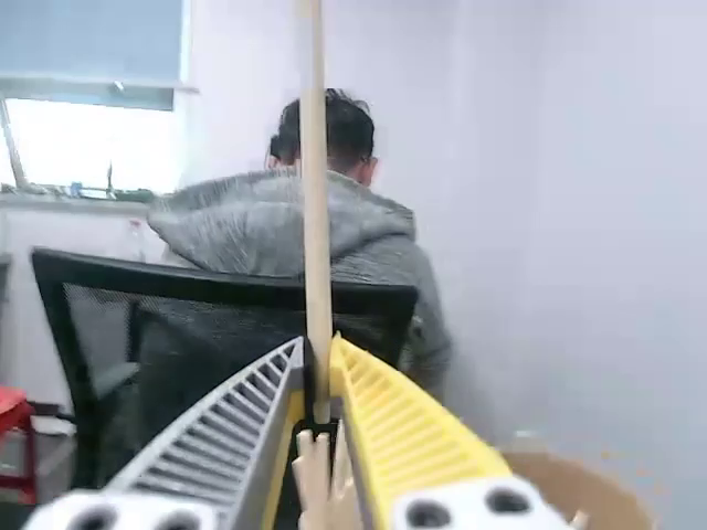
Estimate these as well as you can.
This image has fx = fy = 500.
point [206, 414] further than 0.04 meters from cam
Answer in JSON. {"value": true}
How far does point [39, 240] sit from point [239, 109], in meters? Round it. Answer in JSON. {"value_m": 1.0}
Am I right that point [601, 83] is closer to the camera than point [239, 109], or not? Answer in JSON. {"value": true}
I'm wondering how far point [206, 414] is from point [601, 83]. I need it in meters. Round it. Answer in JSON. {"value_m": 1.3}
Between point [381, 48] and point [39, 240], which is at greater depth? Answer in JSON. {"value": "point [39, 240]"}
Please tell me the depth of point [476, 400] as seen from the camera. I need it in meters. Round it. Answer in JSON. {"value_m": 1.6}
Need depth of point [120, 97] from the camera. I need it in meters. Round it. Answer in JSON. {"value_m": 2.1}
